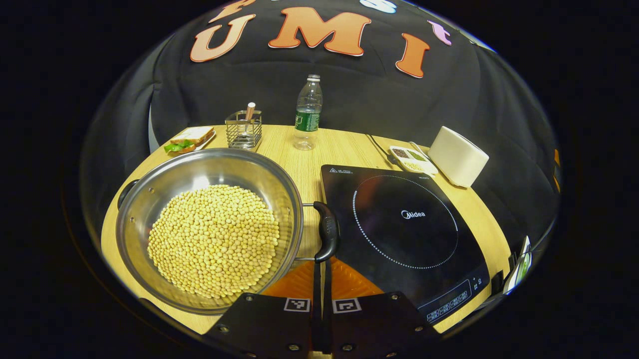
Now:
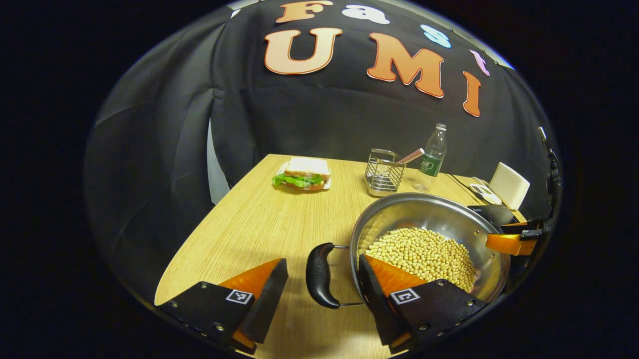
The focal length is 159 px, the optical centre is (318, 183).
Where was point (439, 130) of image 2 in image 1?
[310, 82]
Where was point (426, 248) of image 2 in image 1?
[213, 203]
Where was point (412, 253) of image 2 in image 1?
[196, 204]
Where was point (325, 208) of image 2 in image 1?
hidden
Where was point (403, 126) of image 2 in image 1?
hidden
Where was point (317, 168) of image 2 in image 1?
[193, 137]
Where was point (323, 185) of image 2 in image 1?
[193, 150]
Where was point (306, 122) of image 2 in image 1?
[218, 97]
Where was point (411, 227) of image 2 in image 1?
[219, 182]
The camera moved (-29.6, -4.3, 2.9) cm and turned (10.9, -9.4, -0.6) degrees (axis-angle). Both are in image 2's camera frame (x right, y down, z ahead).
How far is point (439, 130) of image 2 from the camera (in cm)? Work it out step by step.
In image 1: (310, 82)
Lens distortion: too large to triangulate
Depth by eye ≈ 33.0 cm
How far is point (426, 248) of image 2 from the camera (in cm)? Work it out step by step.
In image 1: (213, 203)
Lens distortion: too large to triangulate
Depth by eye ≈ 19.0 cm
